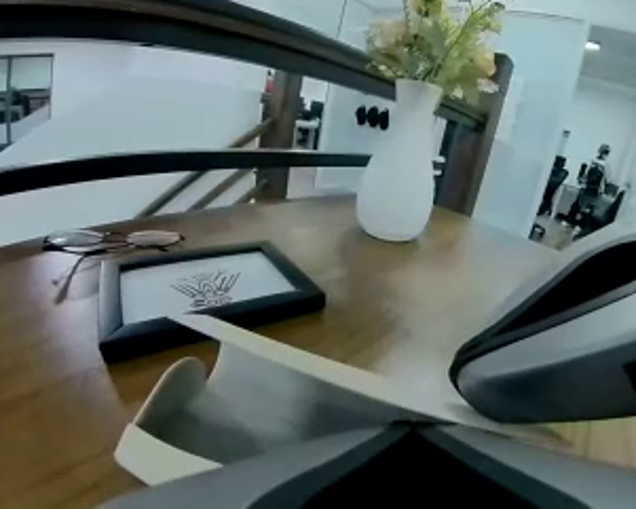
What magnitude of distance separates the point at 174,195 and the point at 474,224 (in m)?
1.806

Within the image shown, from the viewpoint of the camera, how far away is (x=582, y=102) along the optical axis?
2705 millimetres

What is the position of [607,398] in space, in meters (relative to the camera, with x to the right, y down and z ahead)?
(0.075, 0.039, 0.056)

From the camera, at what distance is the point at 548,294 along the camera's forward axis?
9.3 cm

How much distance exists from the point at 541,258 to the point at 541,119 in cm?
292.4

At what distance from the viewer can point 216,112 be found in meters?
2.007

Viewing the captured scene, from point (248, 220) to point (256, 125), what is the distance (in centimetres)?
201.7

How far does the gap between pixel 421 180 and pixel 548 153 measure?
9.883ft

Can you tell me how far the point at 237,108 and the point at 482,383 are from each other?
232.0 cm

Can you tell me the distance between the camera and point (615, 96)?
2.399 meters

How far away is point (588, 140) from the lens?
9.107ft

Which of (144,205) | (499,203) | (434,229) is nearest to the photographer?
(434,229)

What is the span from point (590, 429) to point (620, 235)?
5.67 inches

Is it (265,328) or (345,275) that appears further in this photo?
(345,275)

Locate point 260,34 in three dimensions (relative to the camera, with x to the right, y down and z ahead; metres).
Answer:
(-0.101, -0.333, 0.448)

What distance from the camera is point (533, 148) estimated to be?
2.516 meters

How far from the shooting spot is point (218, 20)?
15.74 inches

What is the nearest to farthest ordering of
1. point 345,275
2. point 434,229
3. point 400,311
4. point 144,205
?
point 400,311
point 345,275
point 434,229
point 144,205

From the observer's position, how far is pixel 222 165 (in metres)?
0.532

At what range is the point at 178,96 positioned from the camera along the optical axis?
1821 millimetres

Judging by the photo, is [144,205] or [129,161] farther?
[144,205]

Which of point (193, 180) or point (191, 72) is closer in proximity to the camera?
point (193, 180)

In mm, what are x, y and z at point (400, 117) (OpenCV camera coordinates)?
(96, -173, 369)
